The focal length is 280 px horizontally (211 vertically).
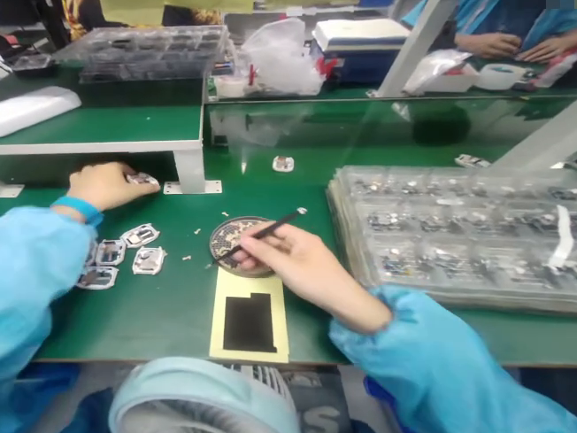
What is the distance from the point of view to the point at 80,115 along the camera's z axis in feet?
1.114

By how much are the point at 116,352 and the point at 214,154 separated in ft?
2.358

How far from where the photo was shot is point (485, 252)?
0.373 meters

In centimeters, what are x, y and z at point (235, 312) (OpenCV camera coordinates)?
(-6.5, 15.1, 33.1)

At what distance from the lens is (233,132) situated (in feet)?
2.682

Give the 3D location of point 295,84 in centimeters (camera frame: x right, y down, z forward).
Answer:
(1.3, -46.2, 72.9)

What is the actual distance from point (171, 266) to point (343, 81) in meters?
0.773

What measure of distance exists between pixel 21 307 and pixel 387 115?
1.067 m

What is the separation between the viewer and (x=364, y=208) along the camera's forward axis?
40.4 cm

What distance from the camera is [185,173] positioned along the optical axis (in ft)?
1.261

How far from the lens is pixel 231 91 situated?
2.255ft

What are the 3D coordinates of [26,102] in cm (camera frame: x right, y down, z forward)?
(-35.9, -21.2, 29.0)

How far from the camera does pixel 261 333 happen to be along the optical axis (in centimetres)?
32.0

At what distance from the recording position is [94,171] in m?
0.316

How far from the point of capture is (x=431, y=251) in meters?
0.370
